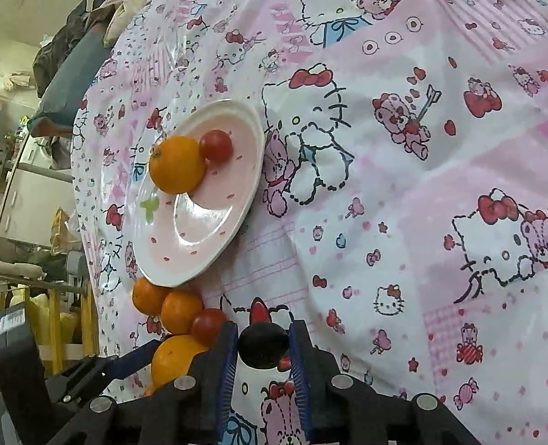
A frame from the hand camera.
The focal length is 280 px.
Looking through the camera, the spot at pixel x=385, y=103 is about 0.175 meters away.
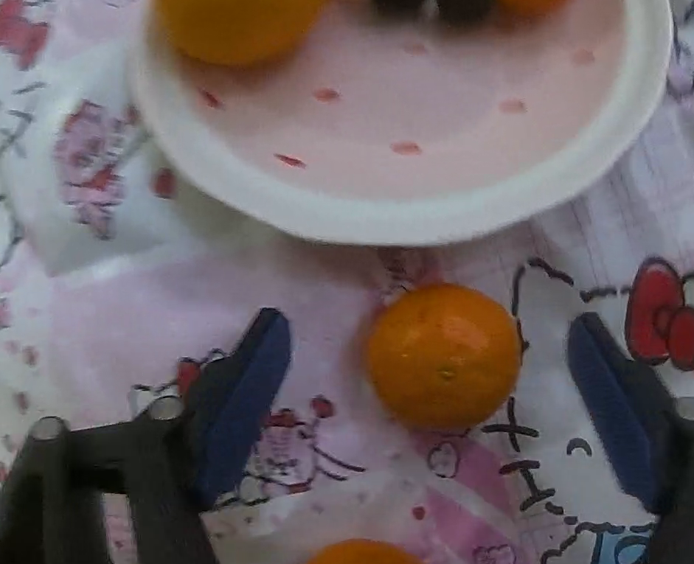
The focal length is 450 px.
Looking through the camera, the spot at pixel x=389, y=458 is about 0.142 meters away.
